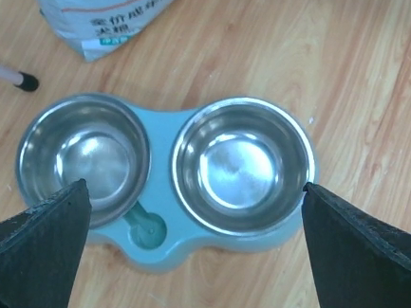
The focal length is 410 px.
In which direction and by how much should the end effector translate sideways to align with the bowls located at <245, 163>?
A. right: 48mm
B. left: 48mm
A

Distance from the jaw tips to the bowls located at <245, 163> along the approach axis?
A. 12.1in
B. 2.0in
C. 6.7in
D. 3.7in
C

